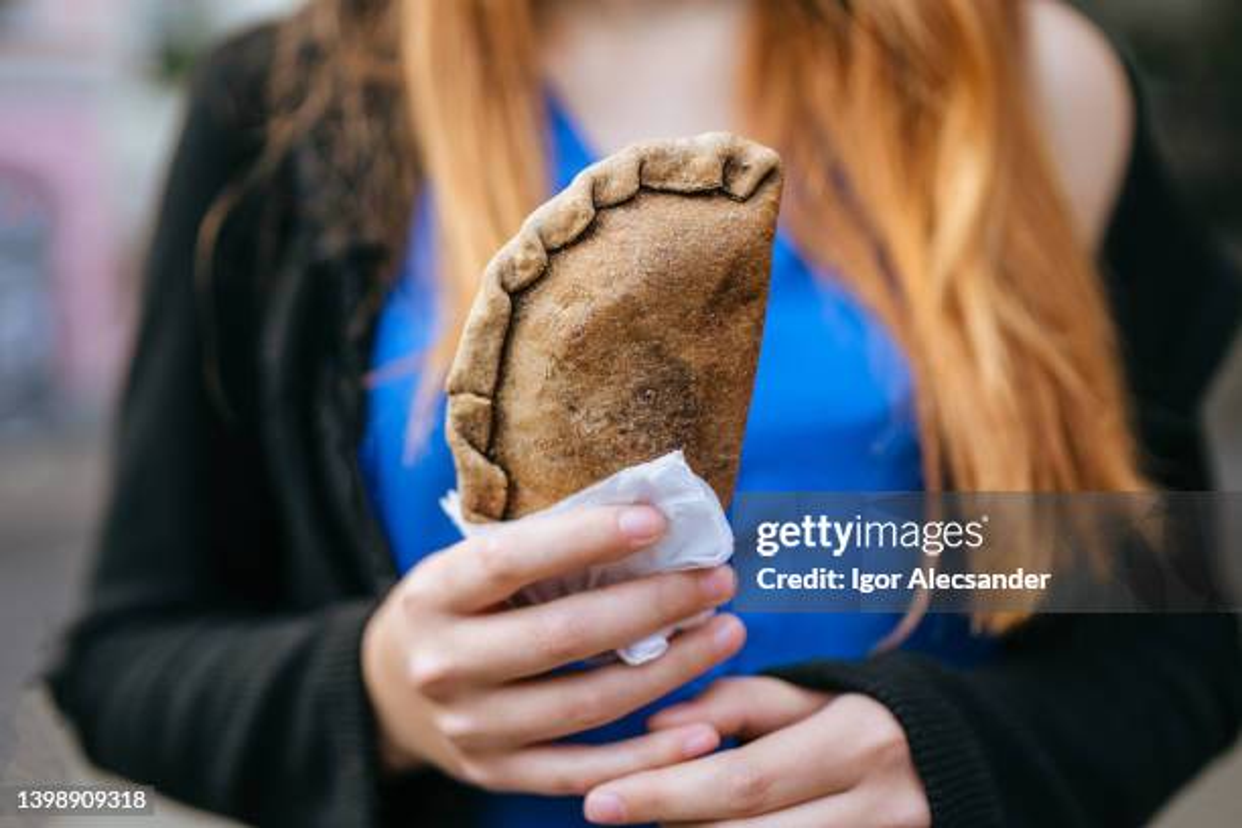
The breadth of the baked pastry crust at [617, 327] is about 0.081 m.
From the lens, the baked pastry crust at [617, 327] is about 0.515 m away.
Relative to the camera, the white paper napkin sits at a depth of 0.551 m.
